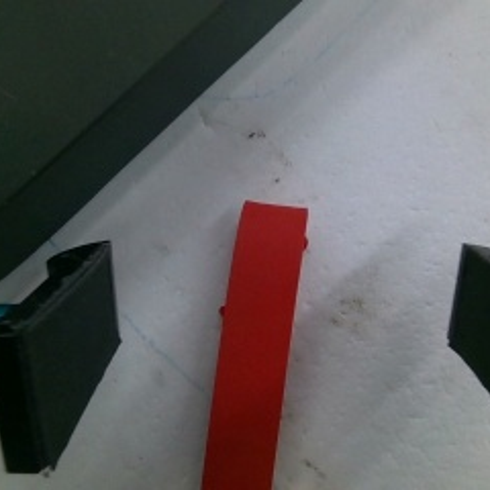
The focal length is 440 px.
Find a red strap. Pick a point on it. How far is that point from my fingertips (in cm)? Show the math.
Where the fingertips would meet: at (281, 269), depth: about 11.2 cm
Red strap: at (272, 241), depth: about 10.5 cm
Forward = object depth - fingertip depth = 10.5 - 11.2 = -0.7 cm
Right of the fingertips: about -0.3 cm
Down from the fingertips: about -0.7 cm
Distance = sqrt(forward^2 + right^2 + down^2) = sqrt((-0.7)^2 + (-0.3)^2 + (-0.7)^2) = 1.0 cm
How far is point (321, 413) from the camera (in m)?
0.11
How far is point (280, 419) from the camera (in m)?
0.10
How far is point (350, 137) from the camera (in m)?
0.12
